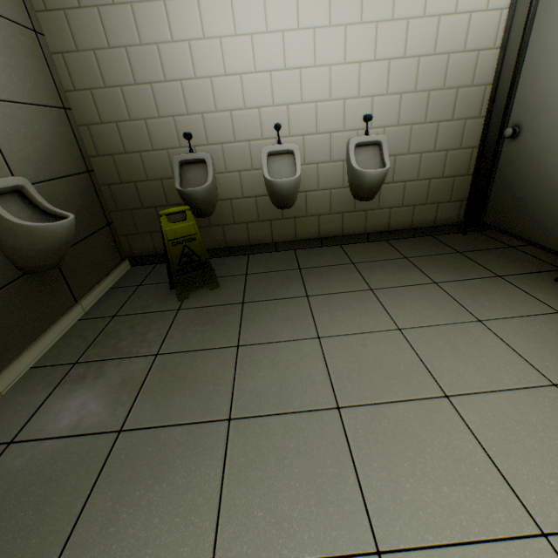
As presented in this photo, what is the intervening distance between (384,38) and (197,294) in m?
2.59

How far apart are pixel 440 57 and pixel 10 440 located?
3.82m

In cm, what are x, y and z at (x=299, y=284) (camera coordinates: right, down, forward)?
(17, 5, 234)

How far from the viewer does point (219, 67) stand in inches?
90.3

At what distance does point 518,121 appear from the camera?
2213 mm

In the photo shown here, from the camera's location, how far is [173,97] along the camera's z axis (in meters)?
2.37

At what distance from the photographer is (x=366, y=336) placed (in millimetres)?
1689

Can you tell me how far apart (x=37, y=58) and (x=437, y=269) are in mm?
3484

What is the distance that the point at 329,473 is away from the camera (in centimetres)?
104

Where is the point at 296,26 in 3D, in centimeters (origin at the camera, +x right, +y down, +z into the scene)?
(13, -199, 220)

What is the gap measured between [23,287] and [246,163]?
1.94m

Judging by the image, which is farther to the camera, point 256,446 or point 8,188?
point 8,188

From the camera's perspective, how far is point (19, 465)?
1174 millimetres

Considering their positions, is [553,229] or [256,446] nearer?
[256,446]

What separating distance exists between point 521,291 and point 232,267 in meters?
2.33

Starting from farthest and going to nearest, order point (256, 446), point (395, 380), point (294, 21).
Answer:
point (294, 21) → point (395, 380) → point (256, 446)

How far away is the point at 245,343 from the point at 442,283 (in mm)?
1572

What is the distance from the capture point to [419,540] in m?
0.85

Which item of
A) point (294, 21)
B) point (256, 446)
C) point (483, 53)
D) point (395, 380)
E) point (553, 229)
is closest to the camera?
point (256, 446)

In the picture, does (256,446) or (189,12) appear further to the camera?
(189,12)

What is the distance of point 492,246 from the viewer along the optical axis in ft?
8.77

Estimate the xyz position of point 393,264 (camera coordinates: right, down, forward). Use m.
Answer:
(1.03, -0.13, 2.52)

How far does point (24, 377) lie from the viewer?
1646 millimetres
